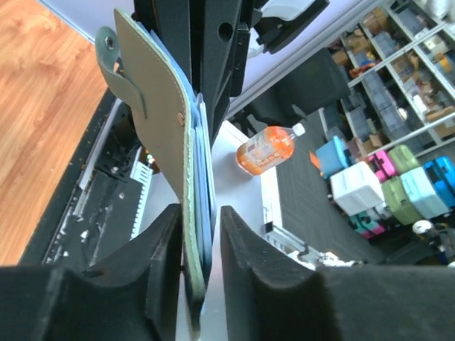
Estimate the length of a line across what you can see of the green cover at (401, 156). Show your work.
Actual span ≈ 34.8 cm
Edge pixels: (396, 147), (410, 170)
Span in pixels = √((410 - 396)² + (170 - 147)²) = 27 px
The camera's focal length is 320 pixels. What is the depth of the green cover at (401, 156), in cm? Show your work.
Depth = focal length · actual span / span in pixels = 320 · 34.8 / 27 = 412.4 cm
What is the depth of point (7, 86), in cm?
53.4
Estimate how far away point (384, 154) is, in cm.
414.0
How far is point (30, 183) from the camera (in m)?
0.48
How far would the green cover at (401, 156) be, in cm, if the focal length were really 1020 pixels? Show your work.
Depth = focal length · actual span / span in pixels = 1020 · 34.8 / 27 = 1314.7 cm
